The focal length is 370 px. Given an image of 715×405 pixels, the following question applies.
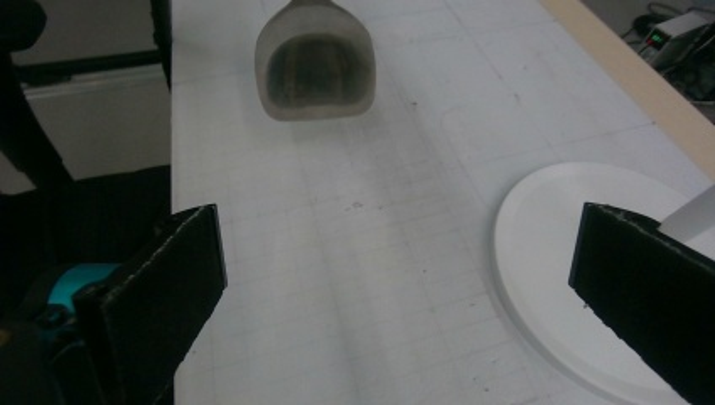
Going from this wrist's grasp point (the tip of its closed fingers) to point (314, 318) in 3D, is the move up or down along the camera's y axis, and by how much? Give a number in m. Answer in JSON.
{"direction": "down", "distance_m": 0.082}

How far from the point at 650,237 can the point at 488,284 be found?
9.30 inches

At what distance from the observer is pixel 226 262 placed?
0.990 feet

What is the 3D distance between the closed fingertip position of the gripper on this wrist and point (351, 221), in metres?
0.213

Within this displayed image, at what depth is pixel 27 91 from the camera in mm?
1324

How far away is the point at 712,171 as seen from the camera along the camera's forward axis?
1.195 ft

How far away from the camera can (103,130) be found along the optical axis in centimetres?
123.6

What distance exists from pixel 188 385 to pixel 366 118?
0.940 feet

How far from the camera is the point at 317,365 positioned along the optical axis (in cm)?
26.1

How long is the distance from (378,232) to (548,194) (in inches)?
6.22

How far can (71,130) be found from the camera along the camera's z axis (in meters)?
1.234

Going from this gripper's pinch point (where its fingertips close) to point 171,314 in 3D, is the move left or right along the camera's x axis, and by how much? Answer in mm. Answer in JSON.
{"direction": "left", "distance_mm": 44}

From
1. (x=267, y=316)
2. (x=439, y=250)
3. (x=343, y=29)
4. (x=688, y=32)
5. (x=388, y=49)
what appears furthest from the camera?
(x=688, y=32)

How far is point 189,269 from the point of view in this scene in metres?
0.076

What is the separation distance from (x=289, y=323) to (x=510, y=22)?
47.4cm

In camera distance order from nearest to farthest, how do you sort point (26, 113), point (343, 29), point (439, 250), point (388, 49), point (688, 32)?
point (343, 29) → point (439, 250) → point (388, 49) → point (26, 113) → point (688, 32)

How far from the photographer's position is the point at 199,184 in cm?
34.3

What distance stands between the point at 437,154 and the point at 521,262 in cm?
13.1

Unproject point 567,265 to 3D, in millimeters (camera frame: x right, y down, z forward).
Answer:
(169, 51, 293)

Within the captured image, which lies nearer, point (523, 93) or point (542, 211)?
point (542, 211)

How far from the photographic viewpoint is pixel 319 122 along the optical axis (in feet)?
1.270

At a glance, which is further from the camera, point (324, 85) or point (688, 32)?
point (688, 32)

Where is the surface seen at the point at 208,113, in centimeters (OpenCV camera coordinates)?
(-16.0, -9.4, 39.2)

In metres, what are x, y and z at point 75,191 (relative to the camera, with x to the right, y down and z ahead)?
(-0.367, -0.013, 0.473)

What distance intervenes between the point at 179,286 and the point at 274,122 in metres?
0.334

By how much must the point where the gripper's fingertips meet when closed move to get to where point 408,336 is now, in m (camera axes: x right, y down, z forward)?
(0.030, 0.094, 0.160)

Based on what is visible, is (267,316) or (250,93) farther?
(250,93)
